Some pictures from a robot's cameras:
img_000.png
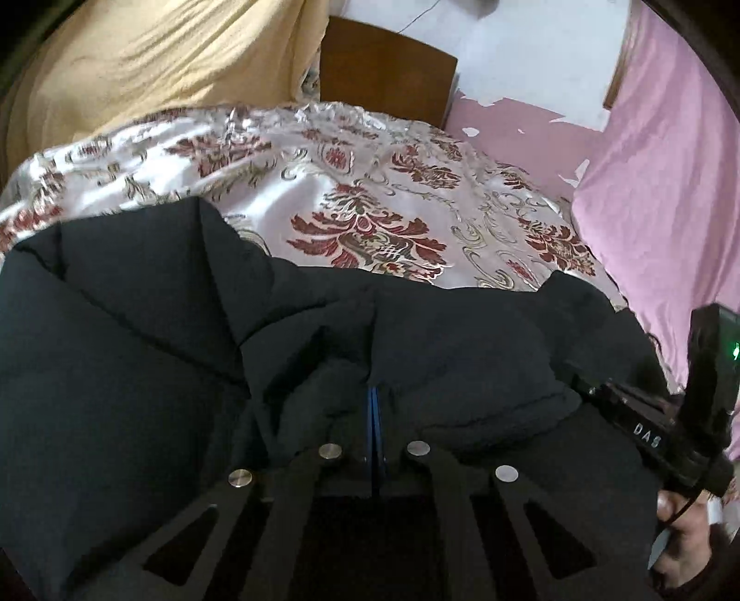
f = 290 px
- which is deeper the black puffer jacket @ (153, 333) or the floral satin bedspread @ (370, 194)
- The floral satin bedspread.
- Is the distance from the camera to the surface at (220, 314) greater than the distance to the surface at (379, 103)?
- Nope.
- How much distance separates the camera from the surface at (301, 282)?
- 12.9 centimetres.
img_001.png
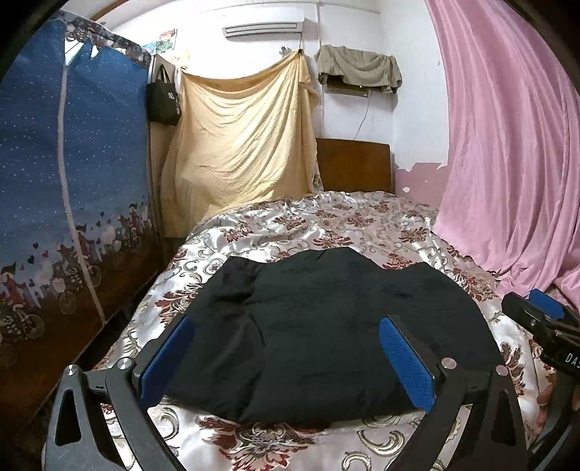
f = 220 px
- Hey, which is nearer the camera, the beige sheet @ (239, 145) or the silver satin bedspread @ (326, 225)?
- The silver satin bedspread.
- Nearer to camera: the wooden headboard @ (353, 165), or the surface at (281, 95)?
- The surface at (281, 95).
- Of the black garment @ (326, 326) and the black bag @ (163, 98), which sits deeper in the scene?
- The black bag.
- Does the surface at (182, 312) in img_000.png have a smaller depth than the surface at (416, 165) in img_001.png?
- Yep.
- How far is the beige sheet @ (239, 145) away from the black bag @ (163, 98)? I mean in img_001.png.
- 67.7 centimetres.
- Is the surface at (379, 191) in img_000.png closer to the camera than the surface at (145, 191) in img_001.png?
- Yep.
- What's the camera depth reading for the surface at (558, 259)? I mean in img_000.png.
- 39.7 centimetres.
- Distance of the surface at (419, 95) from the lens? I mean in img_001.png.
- 119.6 centimetres.
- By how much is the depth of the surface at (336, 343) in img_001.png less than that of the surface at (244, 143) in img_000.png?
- 8.8 centimetres.
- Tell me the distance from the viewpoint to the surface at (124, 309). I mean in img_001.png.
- 92.6 centimetres.
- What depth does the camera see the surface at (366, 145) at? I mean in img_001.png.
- 177.5 centimetres.
